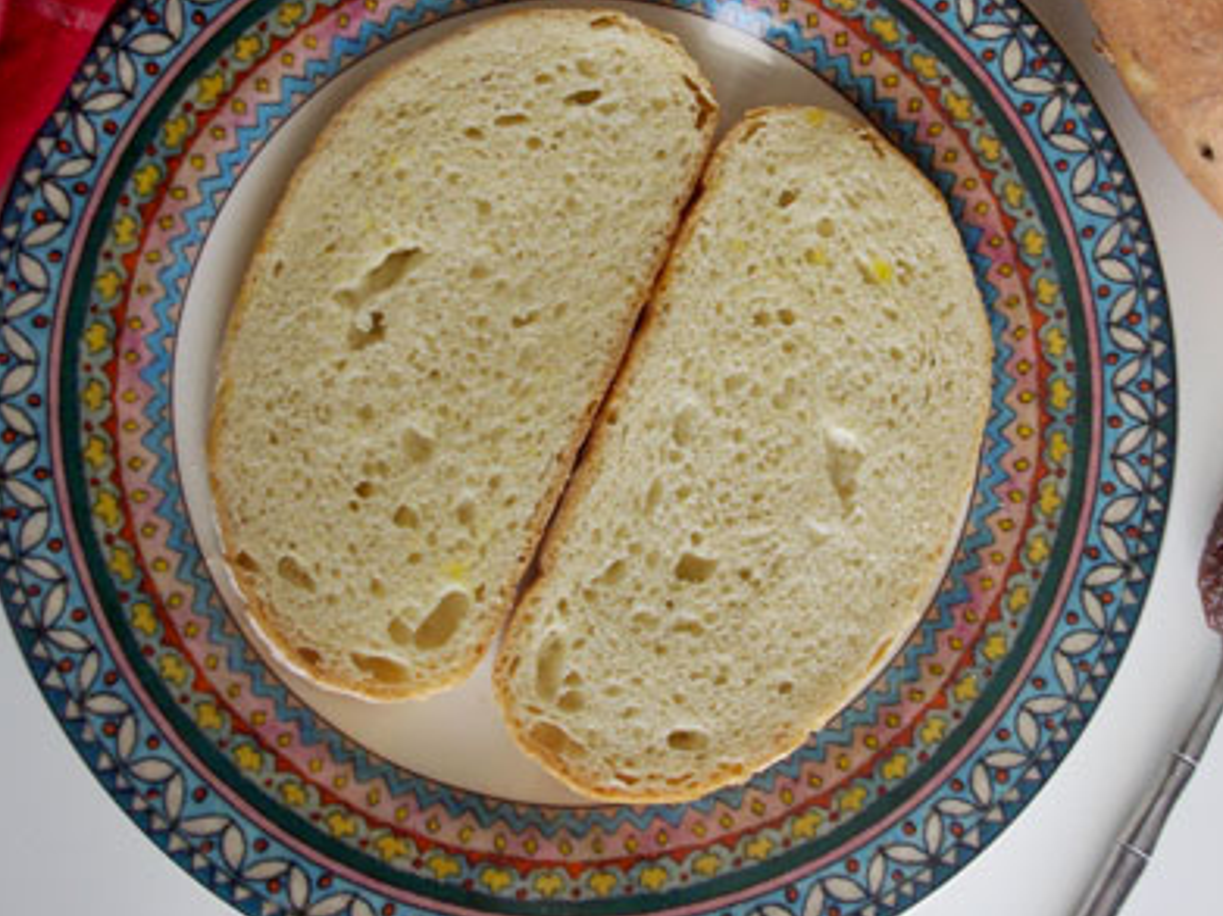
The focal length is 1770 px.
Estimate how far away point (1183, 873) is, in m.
0.434
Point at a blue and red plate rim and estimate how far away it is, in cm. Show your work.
Position in the image: (767, 911)
Opposite edges: (73, 742), (1124, 161)
Size in pixels = sqrt((1124 - 73)^2 + (742 - 161)^2) = 1201 px
Physical size ≈ 27.1 cm
Distance = focal length * physical size / size in pixels = 1770 * 27.1 / 1201 = 39.9 cm
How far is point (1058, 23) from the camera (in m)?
0.419
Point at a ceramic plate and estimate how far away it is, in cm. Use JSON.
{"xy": [442, 773], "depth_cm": 41.2}
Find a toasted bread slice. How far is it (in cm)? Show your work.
Position in the image: (758, 473)
Opposite edges: (620, 798), (896, 154)
Size in pixels = sqrt((896 - 620)^2 + (798 - 154)^2) = 701 px
Physical size ≈ 16.0 cm
Distance = focal length * physical size / size in pixels = 1770 * 16.0 / 701 = 40.4 cm
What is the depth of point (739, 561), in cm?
40.5
